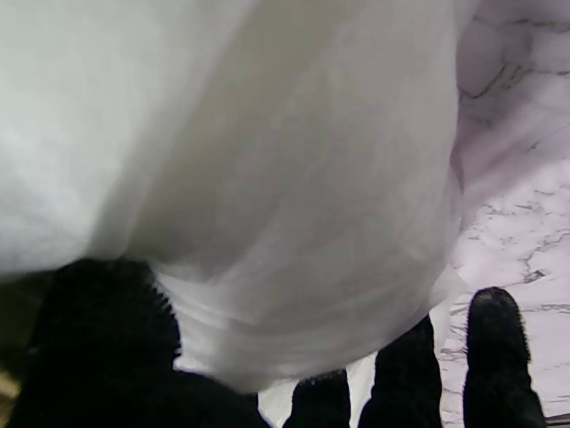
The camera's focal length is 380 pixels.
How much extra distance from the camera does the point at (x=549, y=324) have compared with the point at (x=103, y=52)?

0.148 meters

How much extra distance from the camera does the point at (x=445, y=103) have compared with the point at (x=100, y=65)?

0.021 meters

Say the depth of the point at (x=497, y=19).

0.108 meters

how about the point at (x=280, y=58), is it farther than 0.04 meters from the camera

yes

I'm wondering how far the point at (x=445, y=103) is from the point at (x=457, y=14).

0.024 meters

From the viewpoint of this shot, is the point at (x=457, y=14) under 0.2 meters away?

yes

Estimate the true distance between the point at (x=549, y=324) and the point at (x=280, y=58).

0.258 meters

